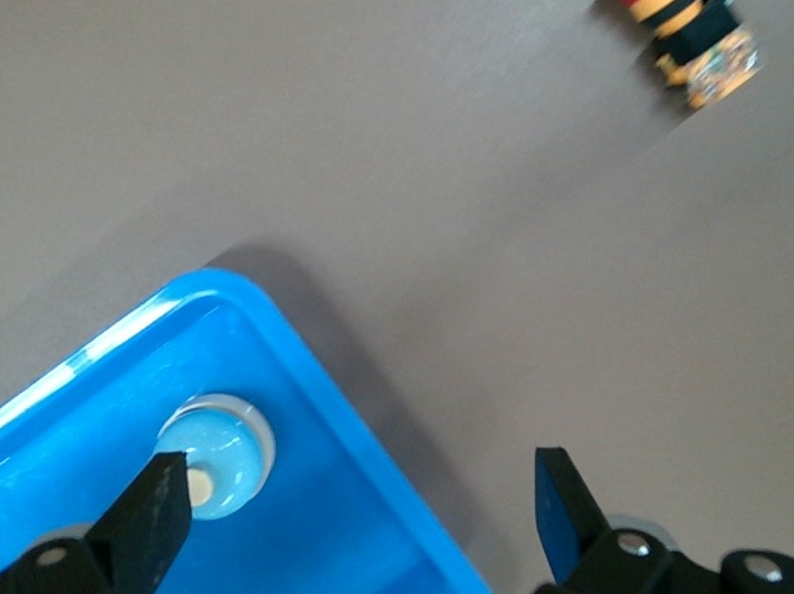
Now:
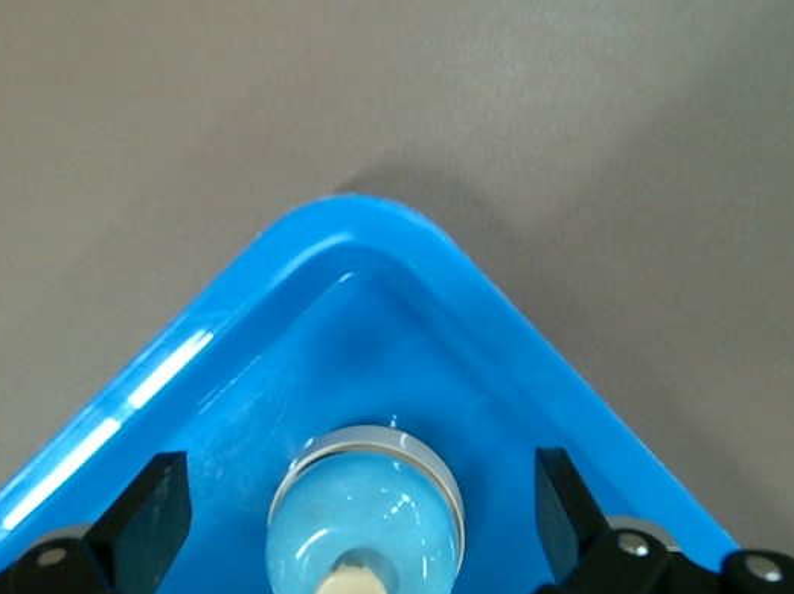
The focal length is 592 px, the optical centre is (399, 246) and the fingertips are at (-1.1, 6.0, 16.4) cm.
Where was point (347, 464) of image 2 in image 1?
[207, 415]
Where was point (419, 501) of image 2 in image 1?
[243, 441]
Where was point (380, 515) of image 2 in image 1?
[218, 446]
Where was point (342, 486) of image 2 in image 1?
[200, 427]
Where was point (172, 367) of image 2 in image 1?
[112, 347]
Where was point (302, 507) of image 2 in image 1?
[176, 436]
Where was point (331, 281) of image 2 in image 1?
[208, 309]
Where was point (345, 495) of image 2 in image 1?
[201, 432]
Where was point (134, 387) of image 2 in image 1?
[88, 356]
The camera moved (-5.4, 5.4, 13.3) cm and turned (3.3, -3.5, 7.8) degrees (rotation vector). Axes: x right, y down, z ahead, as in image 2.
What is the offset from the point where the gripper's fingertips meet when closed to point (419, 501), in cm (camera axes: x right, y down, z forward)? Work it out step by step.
In image 1: (243, 441)
Lens distortion: small
Without the rotation = (243, 441) rotated by (-3.3, 3.5, -7.8) degrees = (308, 494)
Parallax in x = 308 - 419 = -111 px
Pixels from centre = 308 - 399 = -91 px
Depth = (focal length * move right - pixels from centre * move ahead) / parallax = (592 * (-5.4) - (-91) * 13.3) / (-111) = (-3196.8 - (-1210.3)) / (-111) = -1986.5 / (-111) = 17.9 cm
Right of the camera = (x - centre x) * depth / focal length = (419 - 399) * 17.9 / 592 = 0.6 cm
Down from the camera = (y - centre y) * depth / focal length = (501 - 246) * 17.9 / 592 = 7.7 cm
Offset = (right, down, depth) - fingertips = (0.6, 7.7, 17.9) - (-1.1, 6.0, 16.4) = (1.7, 1.7, 1.5) cm
Would the fingertips close on that exact spot? no
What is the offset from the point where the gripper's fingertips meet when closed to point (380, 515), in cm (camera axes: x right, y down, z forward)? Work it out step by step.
In image 1: (218, 446)
Lens distortion: small
Without the rotation = (218, 446) rotated by (-3.3, 3.5, -7.8) degrees = (284, 502)
Parallax in x = 284 - 380 = -96 px
Pixels from centre = 284 - 399 = -115 px
Depth = (focal length * move right - pixels from centre * move ahead) / parallax = (592 * (-5.4) - (-115) * 13.3) / (-96) = (-3196.8 - (-1529.5)) / (-96) = -1667.3 / (-96) = 17.4 cm
Right of the camera = (x - centre x) * depth / focal length = (380 - 399) * 17.4 / 592 = -0.6 cm
Down from the camera = (y - centre y) * depth / focal length = (515 - 246) * 17.4 / 592 = 7.9 cm
Offset = (right, down, depth) - fingertips = (-0.6, 7.9, 17.4) - (-1.1, 6.0, 16.4) = (0.5, 1.9, 1.0) cm
Would the fingertips close on that exact spot? no
